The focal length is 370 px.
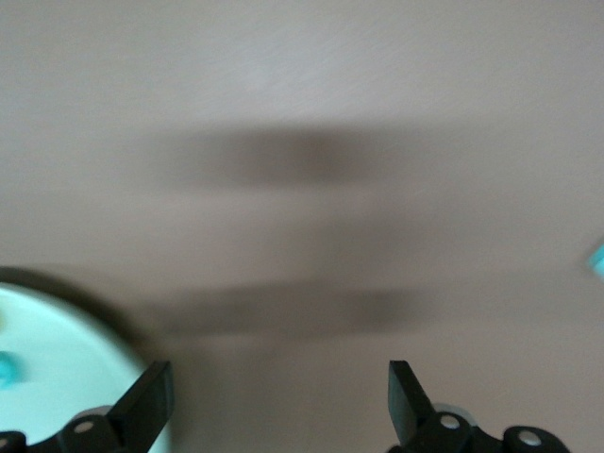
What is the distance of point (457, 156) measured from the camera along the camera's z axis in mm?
195

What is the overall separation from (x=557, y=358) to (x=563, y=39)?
0.609 ft

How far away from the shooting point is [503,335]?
22.5cm

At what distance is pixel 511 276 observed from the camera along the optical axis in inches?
8.44

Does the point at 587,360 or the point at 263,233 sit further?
the point at 587,360

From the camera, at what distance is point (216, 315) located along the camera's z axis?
8.72 inches

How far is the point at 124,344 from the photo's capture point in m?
0.226

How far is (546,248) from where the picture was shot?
0.209m

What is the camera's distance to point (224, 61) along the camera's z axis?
0.182 m

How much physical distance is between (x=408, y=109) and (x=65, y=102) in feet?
0.581

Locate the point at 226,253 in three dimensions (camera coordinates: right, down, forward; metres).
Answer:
(-0.045, 0.013, 0.210)

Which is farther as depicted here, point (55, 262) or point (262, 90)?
point (55, 262)

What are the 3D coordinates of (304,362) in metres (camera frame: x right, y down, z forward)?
(0.000, 0.084, 0.231)

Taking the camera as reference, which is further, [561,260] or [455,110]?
[561,260]

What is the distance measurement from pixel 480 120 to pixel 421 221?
0.061 metres

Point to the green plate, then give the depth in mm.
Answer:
(57,369), 225 mm

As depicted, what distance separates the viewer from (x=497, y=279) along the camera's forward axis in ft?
0.705

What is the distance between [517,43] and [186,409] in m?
0.286
